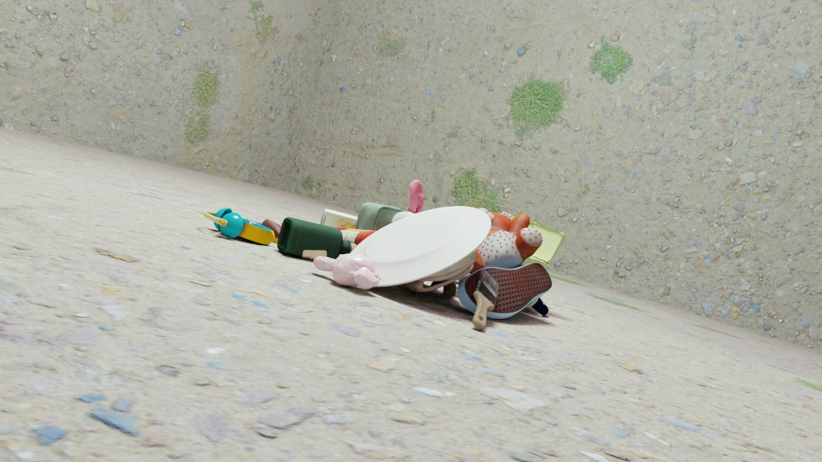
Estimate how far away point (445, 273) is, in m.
0.936
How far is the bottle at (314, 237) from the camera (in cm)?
101.1
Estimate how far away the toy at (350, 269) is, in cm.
84.5
